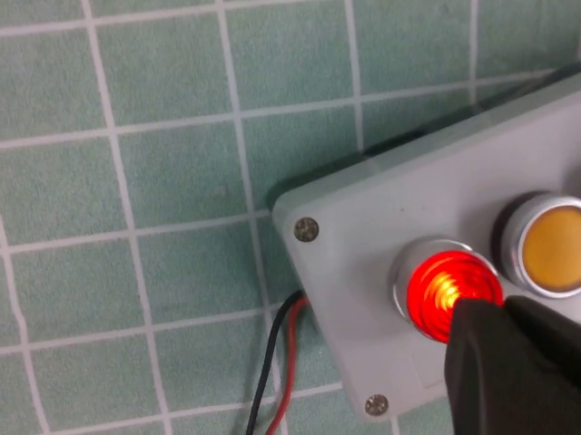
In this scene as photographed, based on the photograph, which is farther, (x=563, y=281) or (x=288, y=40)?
(x=288, y=40)

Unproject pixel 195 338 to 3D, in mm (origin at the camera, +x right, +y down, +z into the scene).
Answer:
(-36, 46, 220)

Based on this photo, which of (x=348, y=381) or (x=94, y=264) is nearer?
(x=348, y=381)

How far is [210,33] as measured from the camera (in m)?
0.204

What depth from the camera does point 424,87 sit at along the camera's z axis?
214 mm

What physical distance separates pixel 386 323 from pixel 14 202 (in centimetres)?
14.3

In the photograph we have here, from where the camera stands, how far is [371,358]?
6.18 inches

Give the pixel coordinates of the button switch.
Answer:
[439,288]

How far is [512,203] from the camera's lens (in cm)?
15.3

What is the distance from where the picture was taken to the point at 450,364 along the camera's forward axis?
11.6 centimetres

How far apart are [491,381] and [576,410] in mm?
11

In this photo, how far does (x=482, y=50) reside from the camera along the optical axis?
21.4cm

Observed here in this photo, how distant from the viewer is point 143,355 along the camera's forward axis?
0.219 metres

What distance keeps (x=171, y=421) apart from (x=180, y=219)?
8.3 centimetres

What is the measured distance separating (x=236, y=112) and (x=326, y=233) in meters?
0.080

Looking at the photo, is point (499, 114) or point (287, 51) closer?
point (499, 114)

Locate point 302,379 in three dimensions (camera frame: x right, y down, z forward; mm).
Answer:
(7, 64, 227)

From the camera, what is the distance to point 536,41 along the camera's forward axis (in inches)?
8.48
